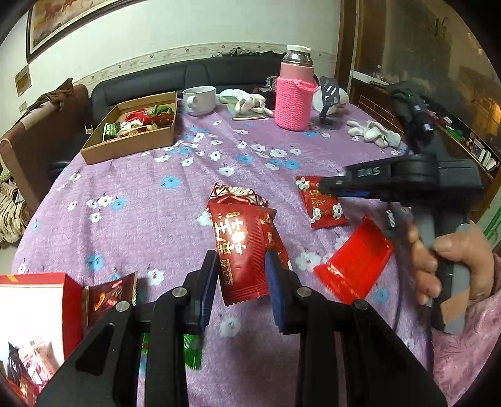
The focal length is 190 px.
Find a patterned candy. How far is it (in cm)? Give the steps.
Position in the image: (238, 195)
Edges: (211, 192), (267, 201)
Apparent size = √((267 − 211)² + (201 − 192)²) = 57 px
Actual size ≈ 6.8 cm
Distance from the camera = focal length × actual size / apparent size = 190 × 6.8 / 57 = 22.7 cm
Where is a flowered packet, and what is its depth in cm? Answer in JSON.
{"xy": [324, 208], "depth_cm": 20.4}
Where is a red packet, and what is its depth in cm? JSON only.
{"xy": [240, 247], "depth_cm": 11.5}
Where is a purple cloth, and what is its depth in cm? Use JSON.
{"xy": [131, 200], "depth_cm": 23.5}
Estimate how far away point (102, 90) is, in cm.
100.6
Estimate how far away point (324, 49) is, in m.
1.235
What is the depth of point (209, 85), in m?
1.176
